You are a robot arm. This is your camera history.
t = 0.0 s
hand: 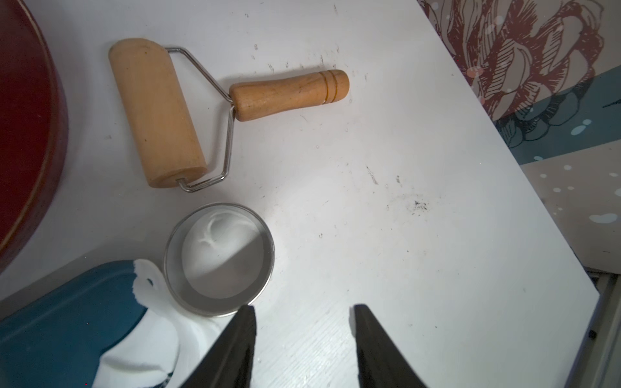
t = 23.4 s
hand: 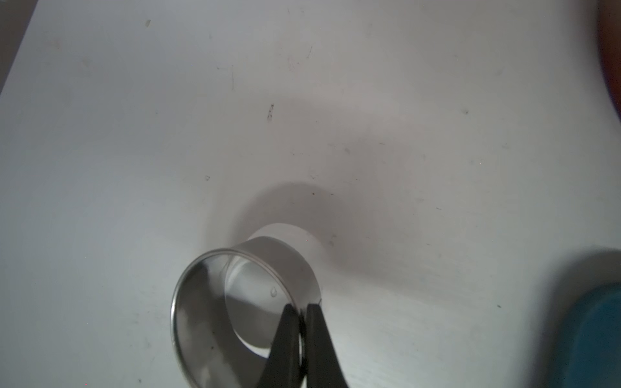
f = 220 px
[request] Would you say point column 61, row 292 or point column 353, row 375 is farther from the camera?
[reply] Point column 61, row 292.
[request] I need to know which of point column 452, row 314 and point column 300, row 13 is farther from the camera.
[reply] Point column 300, row 13.
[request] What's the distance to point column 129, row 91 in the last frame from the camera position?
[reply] Approx. 16.4 centimeters.
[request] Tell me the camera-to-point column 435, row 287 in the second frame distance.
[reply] Approx. 12.1 centimeters.
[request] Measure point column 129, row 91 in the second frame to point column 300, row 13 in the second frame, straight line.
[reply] Approx. 13.8 centimeters.
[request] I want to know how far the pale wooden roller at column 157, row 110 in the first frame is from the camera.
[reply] Approx. 14.7 centimeters.
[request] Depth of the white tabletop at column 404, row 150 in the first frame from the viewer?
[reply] Approx. 25.5 centimeters.
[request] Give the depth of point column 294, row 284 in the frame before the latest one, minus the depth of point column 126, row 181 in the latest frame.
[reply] 3.6 centimeters.
